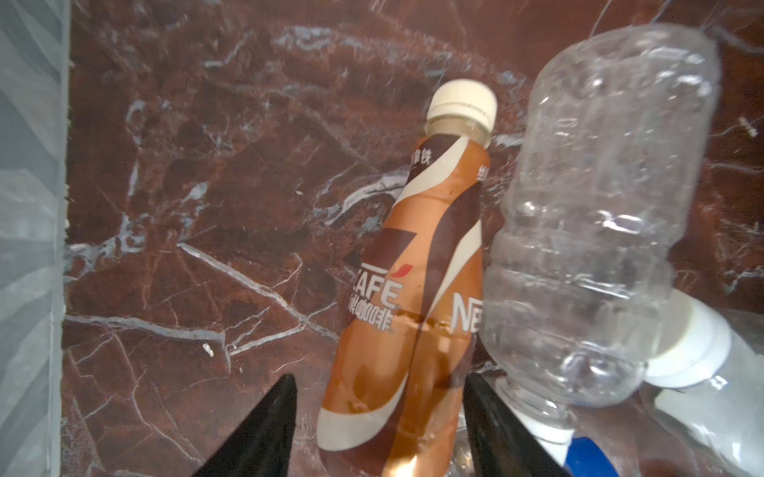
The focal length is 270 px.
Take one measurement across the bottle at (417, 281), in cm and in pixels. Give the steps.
True span: about 5.1 cm
Opposite edges: (359, 269), (481, 295)
Apparent span = sqrt((481 - 359)^2 + (295 - 269)^2) = 125 px
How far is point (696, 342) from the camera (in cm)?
11.0
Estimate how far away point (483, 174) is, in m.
0.12
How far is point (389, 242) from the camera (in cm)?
11.3
